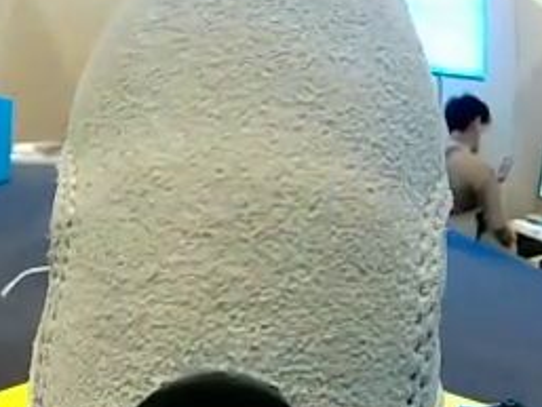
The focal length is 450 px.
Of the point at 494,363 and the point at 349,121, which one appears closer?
the point at 349,121

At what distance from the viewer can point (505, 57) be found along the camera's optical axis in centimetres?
217.2

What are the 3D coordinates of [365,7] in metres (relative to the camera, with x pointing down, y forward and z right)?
(-0.030, 0.064, 0.015)

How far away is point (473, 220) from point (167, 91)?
6.633 feet

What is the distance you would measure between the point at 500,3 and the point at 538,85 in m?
0.550

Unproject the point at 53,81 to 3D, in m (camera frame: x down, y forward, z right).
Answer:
(-0.736, 2.345, -1.267)

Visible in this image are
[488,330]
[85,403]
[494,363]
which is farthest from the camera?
[488,330]

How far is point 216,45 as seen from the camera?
0.060 m

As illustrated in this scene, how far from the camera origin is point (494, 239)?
1805 millimetres

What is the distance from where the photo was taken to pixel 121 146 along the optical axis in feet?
0.195

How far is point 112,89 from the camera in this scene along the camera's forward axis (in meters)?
0.061

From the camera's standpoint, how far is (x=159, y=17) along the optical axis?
0.200 feet

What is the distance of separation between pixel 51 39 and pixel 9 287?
2574 mm

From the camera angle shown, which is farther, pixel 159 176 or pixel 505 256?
pixel 505 256

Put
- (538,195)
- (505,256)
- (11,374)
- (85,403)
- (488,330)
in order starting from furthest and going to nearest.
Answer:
(538,195)
(505,256)
(488,330)
(11,374)
(85,403)

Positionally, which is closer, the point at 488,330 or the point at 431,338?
the point at 431,338

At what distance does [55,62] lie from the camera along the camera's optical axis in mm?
2325

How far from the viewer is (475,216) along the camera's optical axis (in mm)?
1829

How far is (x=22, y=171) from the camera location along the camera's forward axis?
2.519 feet

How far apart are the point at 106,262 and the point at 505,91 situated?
2607 mm

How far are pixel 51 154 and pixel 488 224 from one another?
6.144ft

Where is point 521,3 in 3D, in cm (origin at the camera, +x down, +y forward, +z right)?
(-119.7, 219.1, 154.3)
